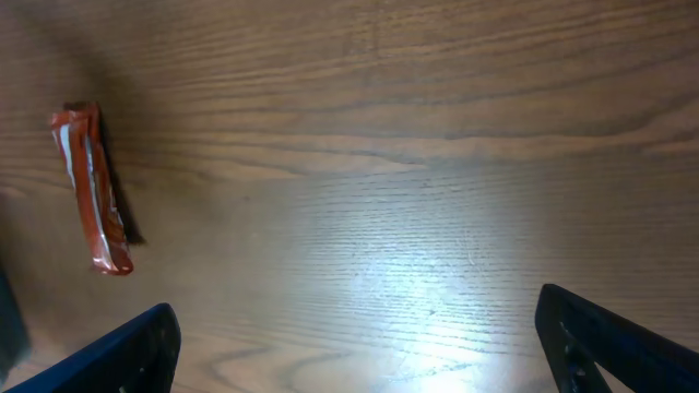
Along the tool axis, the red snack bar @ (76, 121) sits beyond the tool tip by 25.4 centimetres.
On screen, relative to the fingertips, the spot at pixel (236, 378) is lower.
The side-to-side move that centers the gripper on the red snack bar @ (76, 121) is 25.4 centimetres left.
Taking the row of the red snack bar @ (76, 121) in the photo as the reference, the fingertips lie below it.
